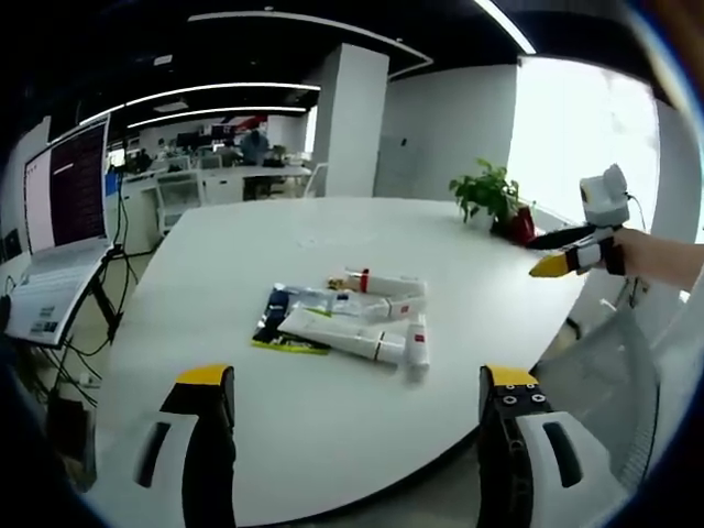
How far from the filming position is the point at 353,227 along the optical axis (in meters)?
0.829

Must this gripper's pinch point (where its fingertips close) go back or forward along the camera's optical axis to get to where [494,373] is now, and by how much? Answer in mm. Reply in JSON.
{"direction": "back", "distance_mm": 38}

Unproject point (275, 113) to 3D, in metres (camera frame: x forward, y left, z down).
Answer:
(4.748, 2.041, -3.786)

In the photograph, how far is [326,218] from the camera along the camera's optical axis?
0.888 metres

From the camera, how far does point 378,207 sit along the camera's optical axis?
3.795ft

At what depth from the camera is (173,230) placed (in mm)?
668

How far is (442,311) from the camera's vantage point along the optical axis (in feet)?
1.419

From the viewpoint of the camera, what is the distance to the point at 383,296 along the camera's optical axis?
45.8 cm

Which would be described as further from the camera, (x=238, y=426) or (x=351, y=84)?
(x=351, y=84)

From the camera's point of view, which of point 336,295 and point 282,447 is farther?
point 336,295

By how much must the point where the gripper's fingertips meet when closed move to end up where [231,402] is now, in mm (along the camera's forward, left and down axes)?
(-43, 54, 13)

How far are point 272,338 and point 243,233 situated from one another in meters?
0.476

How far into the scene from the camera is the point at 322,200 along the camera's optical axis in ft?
3.808

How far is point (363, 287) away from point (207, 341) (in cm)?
30.3

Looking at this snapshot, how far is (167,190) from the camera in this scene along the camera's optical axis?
1.383 metres

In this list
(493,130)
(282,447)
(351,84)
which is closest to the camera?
(282,447)

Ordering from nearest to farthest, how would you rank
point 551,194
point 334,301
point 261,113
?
point 334,301
point 551,194
point 261,113

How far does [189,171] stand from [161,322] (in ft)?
5.379

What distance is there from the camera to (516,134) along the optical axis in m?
1.829

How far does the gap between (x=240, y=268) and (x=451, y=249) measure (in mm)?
644

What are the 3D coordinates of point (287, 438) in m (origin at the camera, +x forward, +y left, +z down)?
(0.194, 0.075, 0.191)

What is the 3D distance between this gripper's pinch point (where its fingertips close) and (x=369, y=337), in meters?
0.203

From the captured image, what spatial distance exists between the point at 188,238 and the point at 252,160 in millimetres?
3282

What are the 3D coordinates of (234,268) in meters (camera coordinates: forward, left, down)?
(0.491, 0.283, 0.012)

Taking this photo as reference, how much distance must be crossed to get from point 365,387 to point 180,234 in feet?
2.512

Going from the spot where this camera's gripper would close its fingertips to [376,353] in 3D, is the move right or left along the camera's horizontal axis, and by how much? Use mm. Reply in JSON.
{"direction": "right", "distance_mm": 30}

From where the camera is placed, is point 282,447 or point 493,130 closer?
point 282,447
